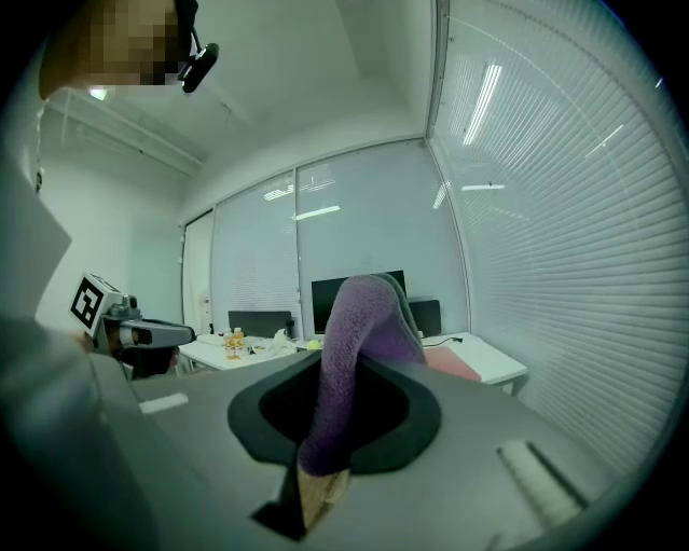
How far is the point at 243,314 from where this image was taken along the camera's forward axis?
148.1 cm

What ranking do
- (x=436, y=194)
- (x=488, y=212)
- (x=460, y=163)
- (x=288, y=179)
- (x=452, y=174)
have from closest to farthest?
(x=488, y=212) < (x=460, y=163) < (x=452, y=174) < (x=436, y=194) < (x=288, y=179)

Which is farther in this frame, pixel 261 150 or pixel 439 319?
pixel 261 150

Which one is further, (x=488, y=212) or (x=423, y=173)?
(x=423, y=173)

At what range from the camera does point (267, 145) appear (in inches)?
62.50

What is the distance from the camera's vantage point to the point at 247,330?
1.457m

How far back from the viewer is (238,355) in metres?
0.906

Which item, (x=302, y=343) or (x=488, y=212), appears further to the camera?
(x=302, y=343)

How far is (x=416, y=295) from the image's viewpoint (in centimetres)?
112.9

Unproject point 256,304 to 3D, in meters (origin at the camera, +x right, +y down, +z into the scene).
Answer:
(-0.871, 0.290, 1.488)

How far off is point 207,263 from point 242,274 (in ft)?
2.397

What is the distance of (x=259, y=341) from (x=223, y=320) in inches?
28.58

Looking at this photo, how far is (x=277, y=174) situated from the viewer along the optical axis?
4.920ft

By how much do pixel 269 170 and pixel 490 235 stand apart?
6.795 ft

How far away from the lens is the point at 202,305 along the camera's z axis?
5.722 feet

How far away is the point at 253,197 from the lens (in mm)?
1596

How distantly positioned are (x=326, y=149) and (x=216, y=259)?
5.851ft

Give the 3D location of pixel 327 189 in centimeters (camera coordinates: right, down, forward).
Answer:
(-15.3, -77.2, 135.8)

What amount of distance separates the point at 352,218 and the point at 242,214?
1.303 metres

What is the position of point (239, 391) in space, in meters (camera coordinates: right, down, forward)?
(-0.041, 0.046, 0.050)

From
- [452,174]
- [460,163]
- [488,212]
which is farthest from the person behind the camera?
[452,174]

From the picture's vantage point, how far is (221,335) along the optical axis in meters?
1.457

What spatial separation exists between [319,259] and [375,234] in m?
0.493
